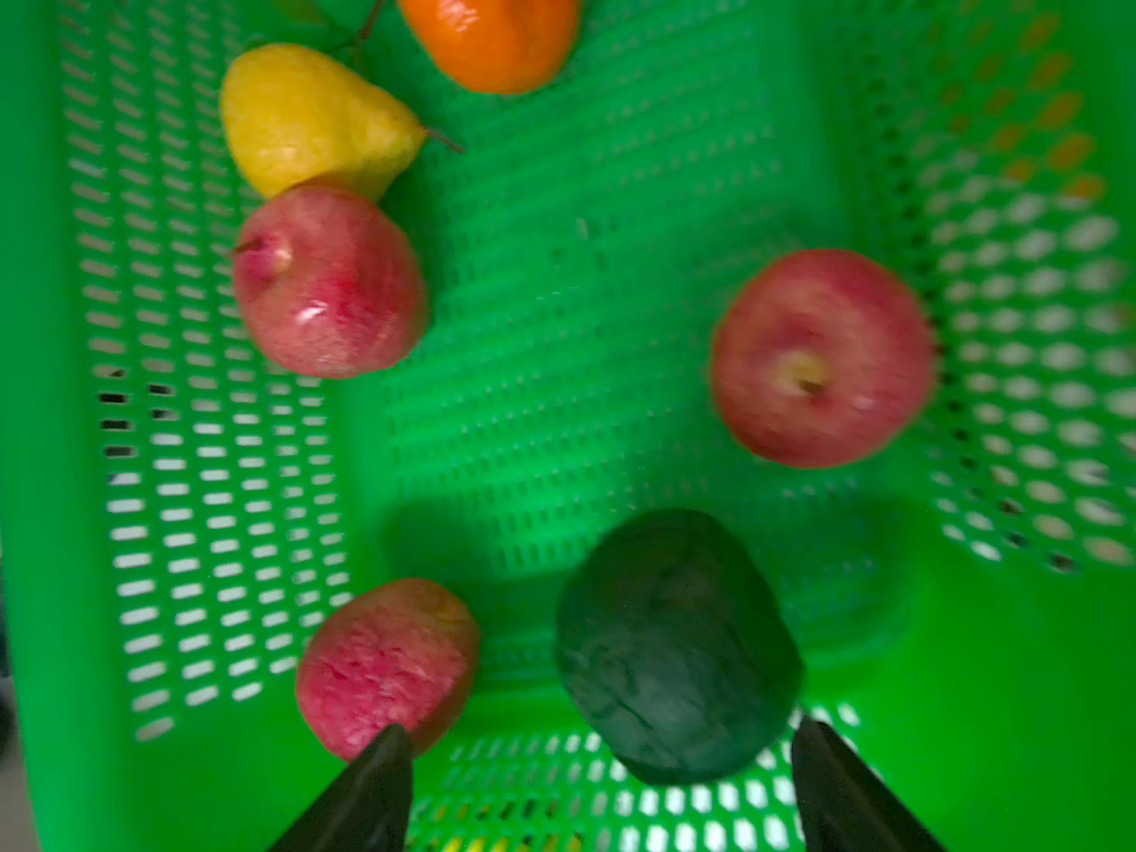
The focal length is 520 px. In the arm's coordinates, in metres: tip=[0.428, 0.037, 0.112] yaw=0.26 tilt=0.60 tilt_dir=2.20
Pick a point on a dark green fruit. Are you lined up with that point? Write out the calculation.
Dark green fruit: at (676, 648)
Going straight down, the gripper lands at: (628, 694)
Error right in the picture ≈ 0.011 m
Error up in the picture ≈ 0.011 m
Picture right, in the arm's axes = (cos(yaw), sin(yaw)) = (cos(0.26), sin(0.26)) = (0.966, 0.257)
Picture up, in the arm's axes = (-sin(yaw), cos(yaw)) = (-0.257, 0.966)
Move = error right · picture right + error up · picture up = 0.011 · (0.966, 0.257) + 0.011 · (-0.257, 0.966) = (0.008, 0.013) m
Target = tip + move = (0.428, 0.037) + (0.008, 0.013) = (0.436, 0.050) m
Distance to move = √(0.008² + 0.013²) = 0.015 m
Lined up (within 0.02 m)? 0.015 < 0.02, so yes
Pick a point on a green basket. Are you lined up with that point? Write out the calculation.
Green basket: at (566, 324)
Going straight down, the gripper lands at: (628, 694)
Error right in the picture ≈ -0.034 m
Error up in the picture ≈ 0.105 m
Picture right, in the arm's axes = (cos(yaw), sin(yaw)) = (cos(0.26), sin(0.26)) = (0.966, 0.257)
Picture up, in the arm's axes = (-sin(yaw), cos(yaw)) = (-0.257, 0.966)
Move = error right · picture right + error up · picture up = -0.034 · (0.966, 0.257) + 0.105 · (-0.257, 0.966) = (-0.060, 0.093) m
Target = tip + move = (0.428, 0.037) + (-0.060, 0.093) = (0.368, 0.130) m
Distance to move = √((-0.060)² + 0.093²) = 0.111 m
Lined up (within 0.02 m)? 0.111 ≥ 0.02, so no
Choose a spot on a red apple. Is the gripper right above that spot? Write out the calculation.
Red apple: at (821, 357)
Going straight down, the gripper lands at: (628, 694)
Error right in the picture ≈ 0.046 m
Error up in the picture ≈ 0.076 m
Picture right, in the arm's axes = (cos(yaw), sin(yaw)) = (cos(0.26), sin(0.26)) = (0.966, 0.257)
Picture up, in the arm's axes = (-sin(yaw), cos(yaw)) = (-0.257, 0.966)
Move = error right · picture right + error up · picture up = 0.046 · (0.966, 0.257) + 0.076 · (-0.257, 0.966) = (0.025, 0.085) m
Target = tip + move = (0.428, 0.037) + (0.025, 0.085) = (0.453, 0.122) m
Distance to move = √(0.025² + 0.085²) = 0.089 m
Lined up (within 0.02 m)? 0.089 ≥ 0.02, so no
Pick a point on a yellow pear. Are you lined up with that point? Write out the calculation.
Yellow pear: at (310, 118)
Going straight down, the gripper lands at: (628, 694)
Error right in the picture ≈ -0.110 m
Error up in the picture ≈ 0.163 m
Picture right, in the arm's axes = (cos(yaw), sin(yaw)) = (cos(0.26), sin(0.26)) = (0.966, 0.257)
Picture up, in the arm's axes = (-sin(yaw), cos(yaw)) = (-0.257, 0.966)
Move = error right · picture right + error up · picture up = -0.110 · (0.966, 0.257) + 0.163 · (-0.257, 0.966) = (-0.148, 0.129) m
Target = tip + move = (0.428, 0.037) + (-0.148, 0.129) = (0.280, 0.166) m
Distance to move = √((-0.148)² + 0.129²) = 0.196 m
Lined up (within 0.02 m)? 0.196 ≥ 0.02, so no
